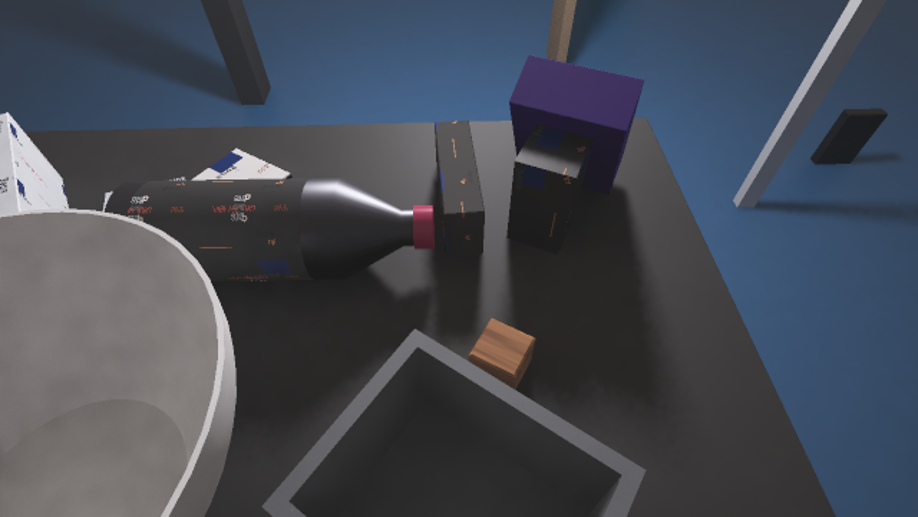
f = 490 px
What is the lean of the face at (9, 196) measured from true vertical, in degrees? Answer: 89°
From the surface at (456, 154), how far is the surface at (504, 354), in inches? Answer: 6.4 inches
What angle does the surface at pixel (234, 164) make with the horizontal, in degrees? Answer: 0°
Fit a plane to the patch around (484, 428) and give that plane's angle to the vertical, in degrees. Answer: 0°
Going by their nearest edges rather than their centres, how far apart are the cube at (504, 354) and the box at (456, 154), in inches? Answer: 2.9 inches
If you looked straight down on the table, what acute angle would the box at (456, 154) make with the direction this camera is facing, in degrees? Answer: 5°
